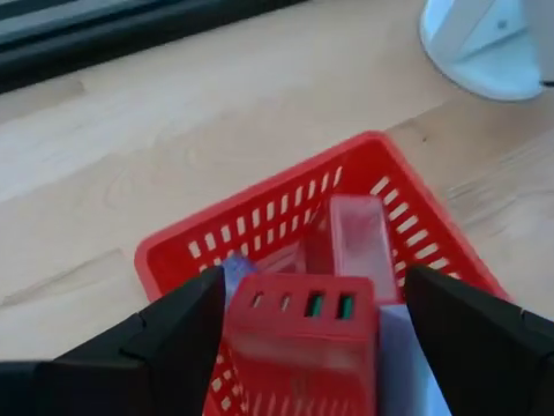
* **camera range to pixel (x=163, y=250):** 0.136 m
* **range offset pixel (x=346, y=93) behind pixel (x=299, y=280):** 0.108 m
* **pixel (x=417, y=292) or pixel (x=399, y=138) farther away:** Pixel (x=399, y=138)
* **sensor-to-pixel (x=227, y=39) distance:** 0.240 m
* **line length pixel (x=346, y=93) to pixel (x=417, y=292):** 0.165 m
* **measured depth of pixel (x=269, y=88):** 0.229 m
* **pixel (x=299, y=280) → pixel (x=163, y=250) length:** 0.051 m
